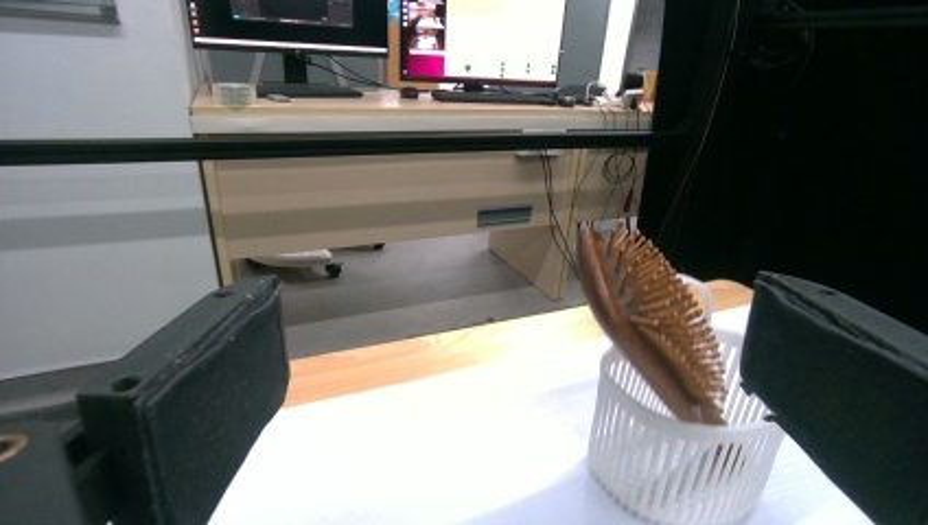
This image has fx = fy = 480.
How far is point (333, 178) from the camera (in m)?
1.359
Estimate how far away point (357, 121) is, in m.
1.282
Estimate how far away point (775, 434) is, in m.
0.288
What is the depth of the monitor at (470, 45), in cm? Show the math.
Actual size ≈ 59.1 cm
Endpoints: (401, 45), (561, 45)
Size in the image = 561 - 401 = 160 px
Depth = focal length · actual size / size in the image = 480 · 59.1 / 160 = 177.3 cm
